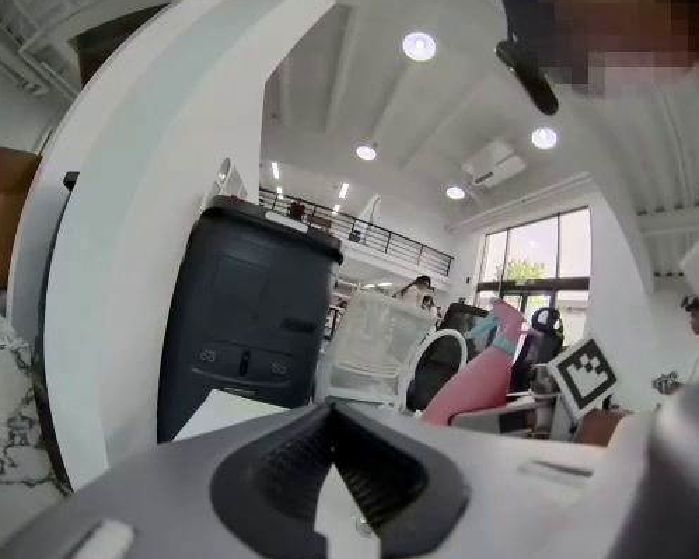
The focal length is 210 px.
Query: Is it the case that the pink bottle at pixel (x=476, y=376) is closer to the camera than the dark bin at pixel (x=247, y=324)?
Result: Yes.
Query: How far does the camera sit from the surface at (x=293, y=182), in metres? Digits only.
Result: 6.182
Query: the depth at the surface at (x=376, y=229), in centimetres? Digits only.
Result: 667.1
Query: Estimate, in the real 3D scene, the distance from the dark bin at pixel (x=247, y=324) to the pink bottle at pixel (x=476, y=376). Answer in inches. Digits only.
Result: 23.4
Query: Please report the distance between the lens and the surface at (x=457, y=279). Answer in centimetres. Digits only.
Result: 661.9
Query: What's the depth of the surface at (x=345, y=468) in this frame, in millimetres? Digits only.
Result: 83
